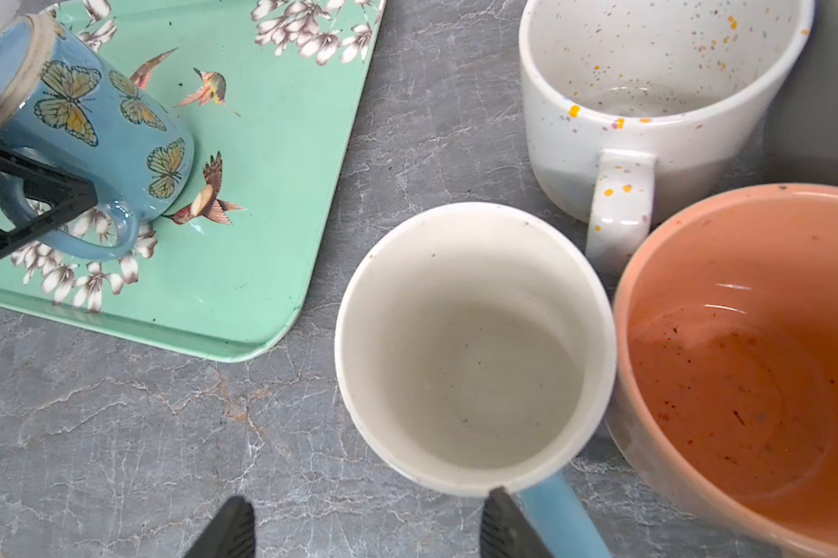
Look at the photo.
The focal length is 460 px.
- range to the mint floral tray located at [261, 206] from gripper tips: 24.8 centimeters
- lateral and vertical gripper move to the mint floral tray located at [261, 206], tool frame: left 6.6 centimeters and down 2.5 centimeters
